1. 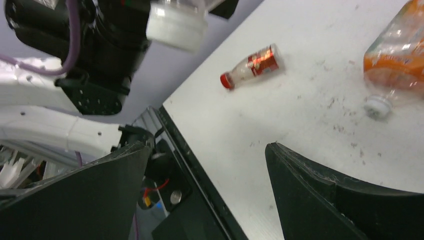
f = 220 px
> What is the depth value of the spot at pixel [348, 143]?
approximately 327 mm
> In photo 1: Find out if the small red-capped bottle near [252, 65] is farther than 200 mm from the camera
yes
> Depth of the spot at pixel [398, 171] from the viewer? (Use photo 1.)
approximately 275 mm
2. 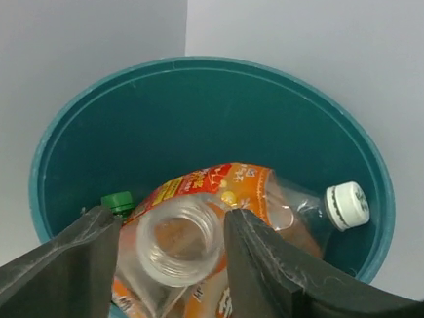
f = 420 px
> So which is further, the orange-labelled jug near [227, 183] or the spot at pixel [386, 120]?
the spot at pixel [386, 120]
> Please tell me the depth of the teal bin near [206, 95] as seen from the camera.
approximately 386 mm
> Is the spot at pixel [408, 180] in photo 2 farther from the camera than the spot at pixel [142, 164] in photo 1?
yes
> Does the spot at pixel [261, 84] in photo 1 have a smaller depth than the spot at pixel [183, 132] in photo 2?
no
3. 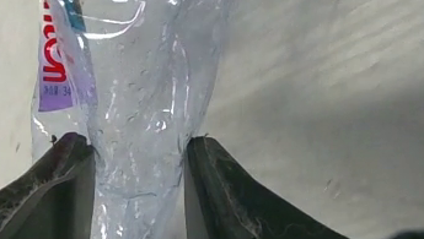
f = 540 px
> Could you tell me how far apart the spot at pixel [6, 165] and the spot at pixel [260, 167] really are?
approximately 133 mm
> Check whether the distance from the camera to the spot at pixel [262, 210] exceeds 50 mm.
yes
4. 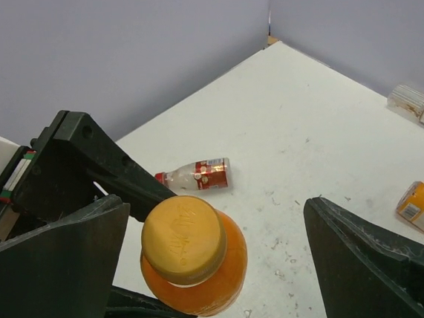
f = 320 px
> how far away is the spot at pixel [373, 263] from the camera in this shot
approximately 82 mm
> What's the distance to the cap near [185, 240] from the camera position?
approximately 140 mm
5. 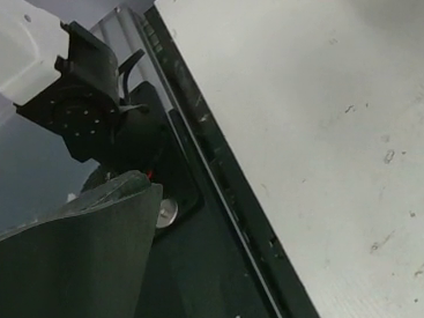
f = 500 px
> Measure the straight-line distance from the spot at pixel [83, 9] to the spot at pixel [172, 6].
approximately 136 mm
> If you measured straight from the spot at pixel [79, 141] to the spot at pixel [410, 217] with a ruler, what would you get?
approximately 279 mm
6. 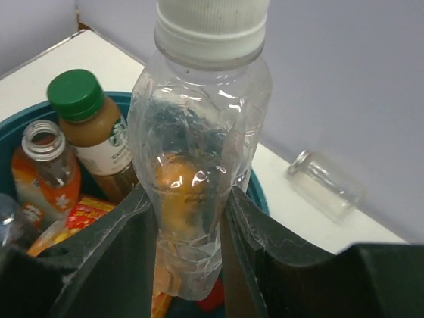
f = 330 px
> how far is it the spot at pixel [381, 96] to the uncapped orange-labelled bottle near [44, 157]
approximately 448 mm
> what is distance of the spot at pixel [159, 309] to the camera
approximately 252 mm
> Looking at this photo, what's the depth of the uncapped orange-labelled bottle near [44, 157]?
approximately 249 mm
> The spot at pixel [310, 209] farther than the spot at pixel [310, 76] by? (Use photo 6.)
approximately 92 mm
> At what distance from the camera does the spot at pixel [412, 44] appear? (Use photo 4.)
approximately 623 mm
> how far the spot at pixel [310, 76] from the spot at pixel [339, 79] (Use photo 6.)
approximately 44 mm
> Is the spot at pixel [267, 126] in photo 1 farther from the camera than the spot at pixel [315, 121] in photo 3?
yes
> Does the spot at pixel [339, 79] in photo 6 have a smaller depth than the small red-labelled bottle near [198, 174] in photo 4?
yes
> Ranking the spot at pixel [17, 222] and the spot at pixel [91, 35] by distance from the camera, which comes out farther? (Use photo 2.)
the spot at pixel [17, 222]
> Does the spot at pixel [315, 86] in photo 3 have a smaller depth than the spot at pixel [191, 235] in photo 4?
no
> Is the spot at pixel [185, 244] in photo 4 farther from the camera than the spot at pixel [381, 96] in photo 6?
no
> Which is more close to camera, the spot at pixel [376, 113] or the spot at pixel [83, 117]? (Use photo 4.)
the spot at pixel [83, 117]
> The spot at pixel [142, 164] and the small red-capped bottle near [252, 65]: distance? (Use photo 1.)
approximately 394 mm
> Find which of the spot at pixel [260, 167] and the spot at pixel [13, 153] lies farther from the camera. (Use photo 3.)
the spot at pixel [13, 153]
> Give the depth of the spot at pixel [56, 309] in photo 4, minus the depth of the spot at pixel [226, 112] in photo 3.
-105 mm
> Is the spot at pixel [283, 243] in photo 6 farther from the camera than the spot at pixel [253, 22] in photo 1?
no
